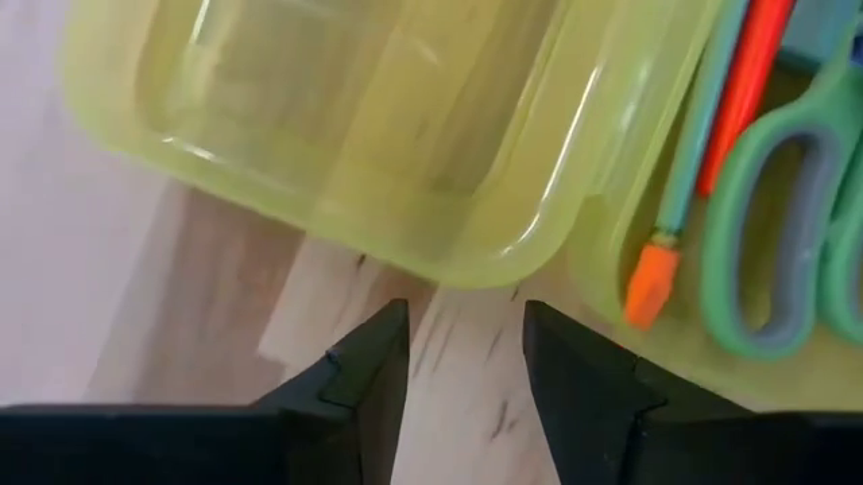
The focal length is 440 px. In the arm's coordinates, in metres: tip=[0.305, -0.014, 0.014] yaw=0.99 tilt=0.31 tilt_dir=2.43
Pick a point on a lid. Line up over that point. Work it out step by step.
Lid: pixel (418, 125)
Going straight down, the gripper lands at: (460, 299)
Offset right in the image ≈ -0.014 m
Offset up in the image ≈ 0.056 m
Image right, in the arm's axes = (cos(yaw), sin(yaw)) = (cos(0.99), sin(0.99)) = (0.549, 0.836)
Image up, in the arm's axes = (-sin(yaw), cos(yaw)) = (-0.836, 0.549)
Move = offset right × image right + offset up × image up = -0.014 × (0.549, 0.836) + 0.056 × (-0.836, 0.549) = (-0.055, 0.019) m
Target = tip + move = (0.305, -0.014) + (-0.055, 0.019) = (0.250, 0.005) m
Length of the move = √((-0.055)² + 0.019²) = 0.058 m
Lined up to begin with (within 0.02 m)? 0.058 ≥ 0.02, so no
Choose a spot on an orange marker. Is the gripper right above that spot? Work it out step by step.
Orange marker: pixel (750, 69)
Going straight down, the gripper lands at: (460, 299)
Offset right in the image ≈ 0.076 m
Offset up in the image ≈ 0.067 m
Image right, in the arm's axes = (cos(yaw), sin(yaw)) = (cos(0.99), sin(0.99)) = (0.549, 0.836)
Image up, in the arm's axes = (-sin(yaw), cos(yaw)) = (-0.836, 0.549)
Move = offset right × image right + offset up × image up = 0.076 × (0.549, 0.836) + 0.067 × (-0.836, 0.549) = (-0.014, 0.100) m
Target = tip + move = (0.305, -0.014) + (-0.014, 0.100) = (0.291, 0.086) m
Length of the move = √((-0.014)² + 0.100²) = 0.101 m
Lined up (within 0.02 m)? 0.101 ≥ 0.02, so no
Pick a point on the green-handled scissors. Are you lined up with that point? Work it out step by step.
Green-handled scissors: pixel (816, 271)
Going straight down, the gripper lands at: (460, 299)
Offset right in the image ≈ 0.100 m
Offset up in the image ≈ 0.011 m
Image right, in the arm's axes = (cos(yaw), sin(yaw)) = (cos(0.99), sin(0.99)) = (0.549, 0.836)
Image up, in the arm's axes = (-sin(yaw), cos(yaw)) = (-0.836, 0.549)
Move = offset right × image right + offset up × image up = 0.100 × (0.549, 0.836) + 0.011 × (-0.836, 0.549) = (0.046, 0.090) m
Target = tip + move = (0.305, -0.014) + (0.046, 0.090) = (0.351, 0.076) m
Length of the move = √(0.046² + 0.090²) = 0.101 m
Lined up (within 0.02 m)? 0.101 ≥ 0.02, so no
